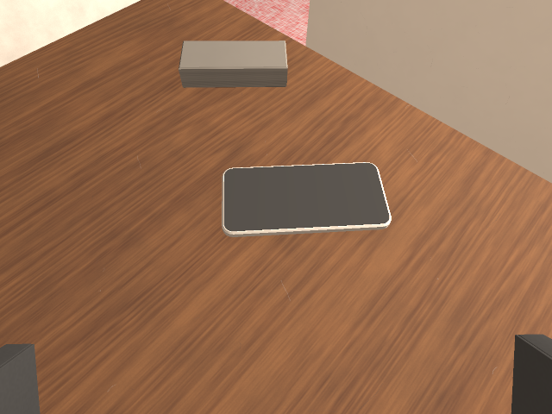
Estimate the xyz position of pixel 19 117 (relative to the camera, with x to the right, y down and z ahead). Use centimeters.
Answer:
(-27.3, -9.5, 40.0)

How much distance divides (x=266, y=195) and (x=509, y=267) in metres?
0.22

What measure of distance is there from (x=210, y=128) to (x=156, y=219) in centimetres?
11.8

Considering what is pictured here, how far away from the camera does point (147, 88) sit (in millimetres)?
428

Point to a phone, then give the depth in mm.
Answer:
[303, 199], 341 mm

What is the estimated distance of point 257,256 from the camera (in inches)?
12.54

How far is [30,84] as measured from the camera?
0.43 meters

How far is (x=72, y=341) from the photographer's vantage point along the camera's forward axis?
0.915 ft

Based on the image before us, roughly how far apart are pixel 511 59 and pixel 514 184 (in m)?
0.38

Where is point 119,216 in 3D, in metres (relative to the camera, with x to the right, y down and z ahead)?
(-0.140, 0.008, 0.337)

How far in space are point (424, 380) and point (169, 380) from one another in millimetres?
182

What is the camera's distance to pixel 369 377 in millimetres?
269

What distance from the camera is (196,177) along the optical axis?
1.188 ft

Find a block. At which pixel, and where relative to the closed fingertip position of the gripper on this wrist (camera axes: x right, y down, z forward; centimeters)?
(234, 64), offset (-4.6, -19.7, 32.5)

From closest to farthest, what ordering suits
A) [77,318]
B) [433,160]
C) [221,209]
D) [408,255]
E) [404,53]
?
[77,318] → [408,255] → [221,209] → [433,160] → [404,53]

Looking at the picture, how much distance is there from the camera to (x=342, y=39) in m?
0.84

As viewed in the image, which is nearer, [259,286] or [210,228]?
[259,286]

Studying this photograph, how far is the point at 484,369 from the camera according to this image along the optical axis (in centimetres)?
27.4

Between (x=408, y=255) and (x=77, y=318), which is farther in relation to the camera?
(x=408, y=255)
